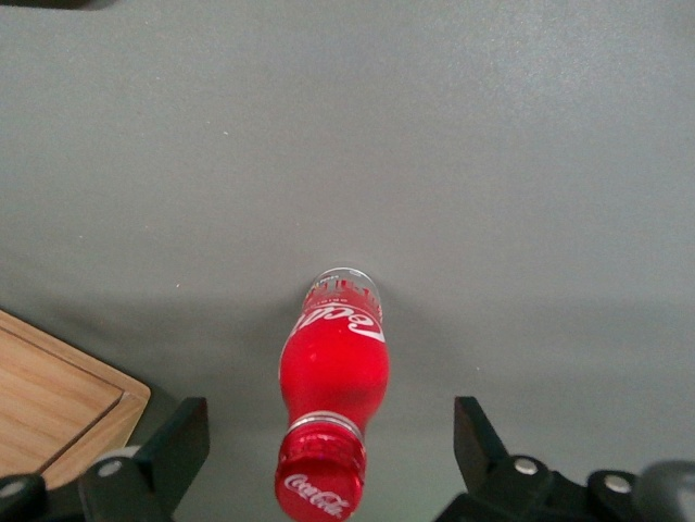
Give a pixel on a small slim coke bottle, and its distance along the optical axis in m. column 331, row 419, 0.134 meters
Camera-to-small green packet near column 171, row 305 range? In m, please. Not visible.
